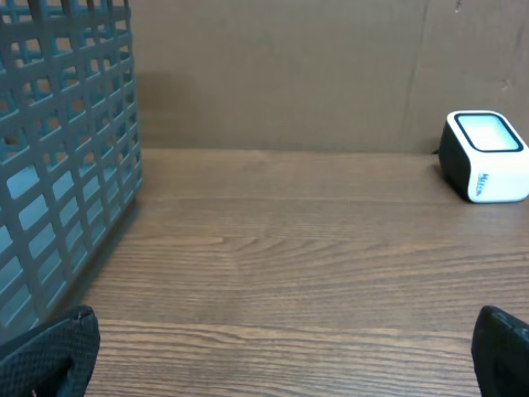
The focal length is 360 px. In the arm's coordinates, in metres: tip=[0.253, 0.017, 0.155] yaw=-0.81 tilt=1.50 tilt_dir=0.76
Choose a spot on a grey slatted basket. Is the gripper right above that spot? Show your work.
Grey slatted basket: at (34, 161)
Going straight down, the gripper lands: below the image
Offset right in the image ≈ -0.156 m
Offset up in the image ≈ 0.141 m
Image right, in the arm's axes = (cos(yaw), sin(yaw)) = (cos(-0.81), sin(-0.81)) = (0.689, -0.724)
Image up, in the arm's axes = (-sin(yaw), cos(yaw)) = (0.724, 0.689)
Move = offset right × image right + offset up × image up = -0.156 × (0.689, -0.724) + 0.141 × (0.724, 0.689) = (-0.005, 0.210) m
Goal = tip + move = (0.253, 0.017) + (-0.005, 0.210) = (0.248, 0.227) m
Distance to move = √((-0.005)² + 0.210²) = 0.210 m
Lined up (within 0.02 m)? 0.210 ≥ 0.02, so no
